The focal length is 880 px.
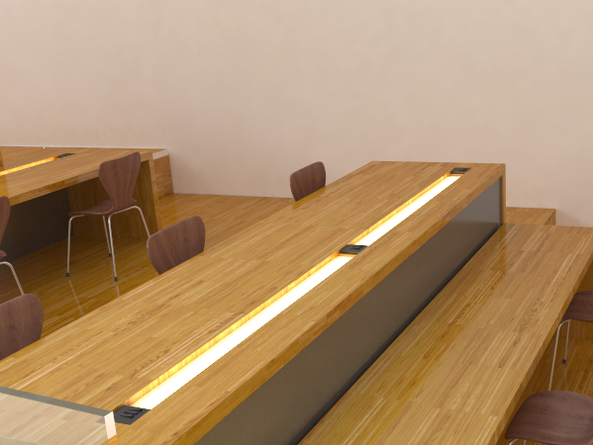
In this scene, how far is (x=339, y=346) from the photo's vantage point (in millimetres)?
2810

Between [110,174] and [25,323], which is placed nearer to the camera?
[25,323]

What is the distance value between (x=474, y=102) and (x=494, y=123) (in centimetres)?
20

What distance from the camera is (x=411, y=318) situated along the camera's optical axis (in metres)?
3.43

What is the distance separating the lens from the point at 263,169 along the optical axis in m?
6.95

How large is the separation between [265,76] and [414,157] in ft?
4.30

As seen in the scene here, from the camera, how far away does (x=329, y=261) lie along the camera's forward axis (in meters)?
3.25

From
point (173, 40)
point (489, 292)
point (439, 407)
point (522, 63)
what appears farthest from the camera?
point (173, 40)

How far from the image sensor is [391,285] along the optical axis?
3.21 metres

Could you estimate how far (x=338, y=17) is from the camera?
20.8ft

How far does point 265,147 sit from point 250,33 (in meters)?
0.87

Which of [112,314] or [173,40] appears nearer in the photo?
[112,314]

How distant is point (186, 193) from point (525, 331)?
179 inches

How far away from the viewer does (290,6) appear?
6.49m

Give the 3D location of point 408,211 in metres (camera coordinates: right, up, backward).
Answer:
(0.50, 0.05, -3.90)

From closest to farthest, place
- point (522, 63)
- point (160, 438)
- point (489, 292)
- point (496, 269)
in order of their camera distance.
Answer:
point (160, 438)
point (489, 292)
point (496, 269)
point (522, 63)

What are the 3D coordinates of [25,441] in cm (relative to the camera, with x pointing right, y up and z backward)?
(-59, -48, -191)

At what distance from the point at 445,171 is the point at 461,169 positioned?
0.10 metres

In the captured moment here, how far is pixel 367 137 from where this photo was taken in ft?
21.3

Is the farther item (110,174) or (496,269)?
(110,174)

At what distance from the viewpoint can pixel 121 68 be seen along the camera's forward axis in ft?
24.0

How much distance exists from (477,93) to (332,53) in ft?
3.67

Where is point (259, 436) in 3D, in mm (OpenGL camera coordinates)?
(-99, -581, -2362)
